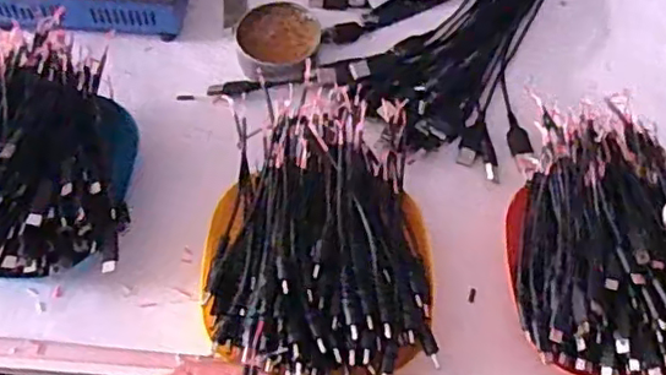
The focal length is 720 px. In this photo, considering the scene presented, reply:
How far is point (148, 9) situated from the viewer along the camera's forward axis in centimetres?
55.6

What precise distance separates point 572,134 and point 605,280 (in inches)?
3.96

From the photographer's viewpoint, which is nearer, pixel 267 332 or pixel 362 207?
pixel 267 332

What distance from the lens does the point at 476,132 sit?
20.33 inches

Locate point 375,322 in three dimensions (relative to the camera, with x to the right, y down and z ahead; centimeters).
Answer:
(2.4, 7.5, 40.3)

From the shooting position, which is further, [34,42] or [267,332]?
[34,42]

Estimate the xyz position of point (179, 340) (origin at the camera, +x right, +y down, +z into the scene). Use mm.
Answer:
(-94, 93, 448)

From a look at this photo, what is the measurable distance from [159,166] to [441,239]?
0.638ft

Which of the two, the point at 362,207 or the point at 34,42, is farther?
the point at 34,42

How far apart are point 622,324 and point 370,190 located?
0.165m

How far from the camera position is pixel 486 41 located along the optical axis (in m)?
0.561

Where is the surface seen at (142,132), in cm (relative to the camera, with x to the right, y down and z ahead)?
(-12.9, -3.7, 49.1)

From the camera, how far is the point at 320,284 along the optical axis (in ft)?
1.341

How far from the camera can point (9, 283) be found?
452mm

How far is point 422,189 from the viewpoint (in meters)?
0.492

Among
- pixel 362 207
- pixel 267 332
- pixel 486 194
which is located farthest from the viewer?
pixel 486 194

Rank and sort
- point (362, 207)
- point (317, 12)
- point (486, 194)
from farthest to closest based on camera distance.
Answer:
point (317, 12) > point (486, 194) > point (362, 207)

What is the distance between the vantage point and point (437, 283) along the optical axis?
46.0 cm

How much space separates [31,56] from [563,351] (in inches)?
15.55

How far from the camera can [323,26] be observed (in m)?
0.561

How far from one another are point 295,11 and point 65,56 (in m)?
0.172

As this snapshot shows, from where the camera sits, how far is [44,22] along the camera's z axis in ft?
1.683
